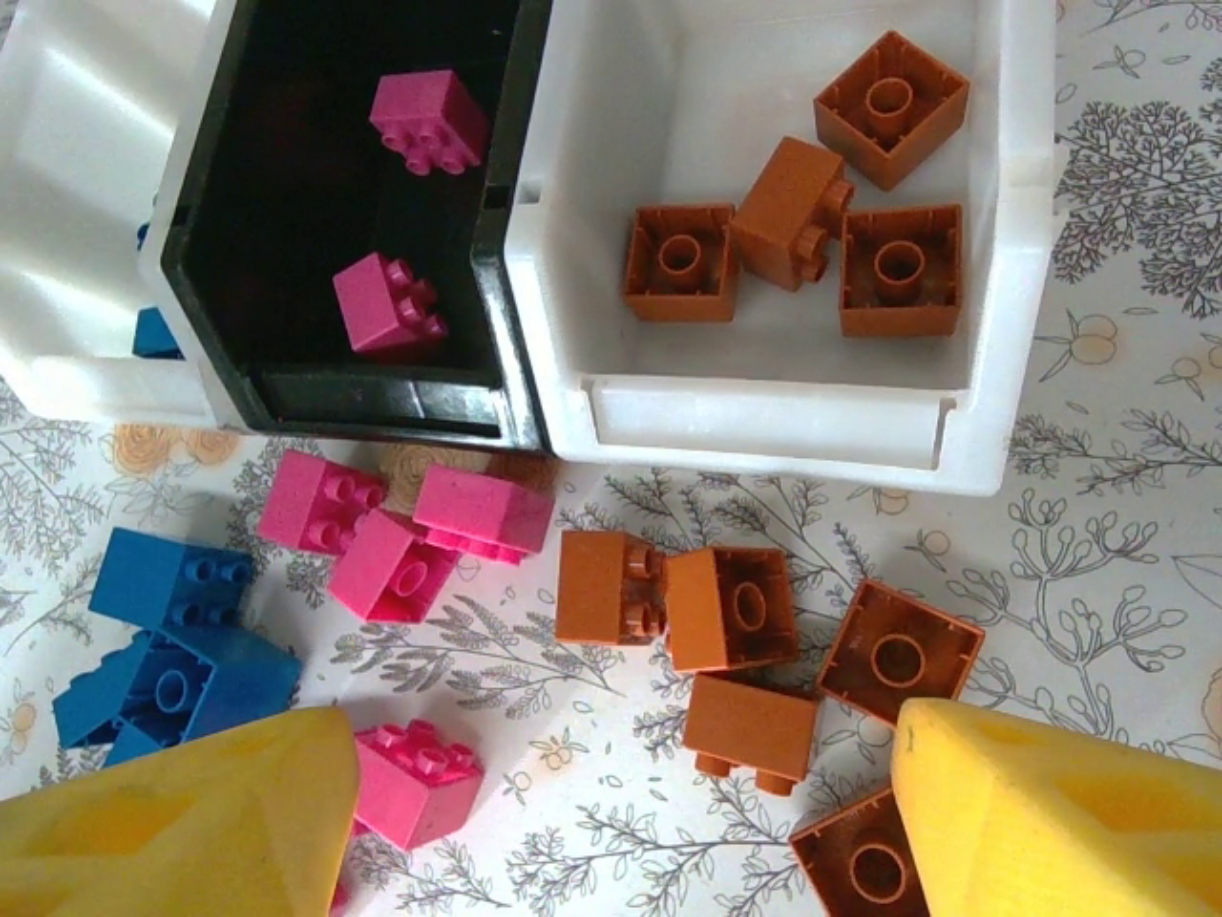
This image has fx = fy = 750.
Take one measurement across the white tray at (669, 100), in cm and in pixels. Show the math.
Physical span ≈ 12.0 cm
Edges: (506, 242), (1051, 246)
Span in the image = √((1051 − 506)² + (246 − 242)²) = 545 px
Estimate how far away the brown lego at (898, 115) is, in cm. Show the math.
Physical span ≈ 3.5 cm
Edges: (851, 68), (934, 150)
Span in the image = √((934 − 851)² + (150 − 68)²) = 117 px
Depth = focal length × physical span / span in the image = 750 × 3.5 / 117 = 22.4 cm
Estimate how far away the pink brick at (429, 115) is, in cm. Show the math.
Physical span ≈ 3.6 cm
Edges: (429, 73), (429, 172)
Span in the image = 172 − 73 = 99 px
Depth = focal length × physical span / span in the image = 750 × 3.6 / 99 = 27.3 cm
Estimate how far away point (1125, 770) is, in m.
0.071
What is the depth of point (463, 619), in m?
0.254
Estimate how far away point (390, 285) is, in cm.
25.7
